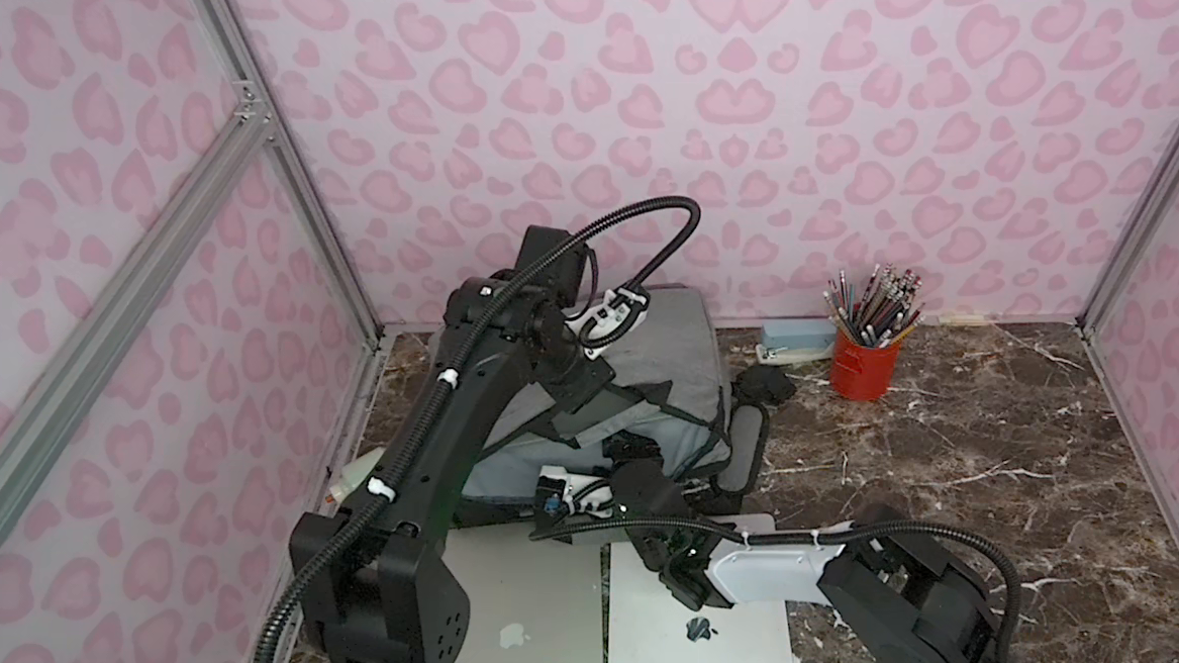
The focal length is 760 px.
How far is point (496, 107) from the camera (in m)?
0.985
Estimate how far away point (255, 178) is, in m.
0.979
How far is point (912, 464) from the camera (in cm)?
106.4
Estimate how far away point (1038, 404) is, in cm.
112.9
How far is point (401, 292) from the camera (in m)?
1.218
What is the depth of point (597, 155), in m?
1.043
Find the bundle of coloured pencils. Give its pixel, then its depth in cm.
(888, 306), 104.2 cm
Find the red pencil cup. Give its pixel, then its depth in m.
(857, 370), 1.083 m
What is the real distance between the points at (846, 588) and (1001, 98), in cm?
72.5
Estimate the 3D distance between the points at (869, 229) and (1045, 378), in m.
0.354
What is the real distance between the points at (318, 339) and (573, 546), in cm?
52.5
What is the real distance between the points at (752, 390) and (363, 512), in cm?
70.8
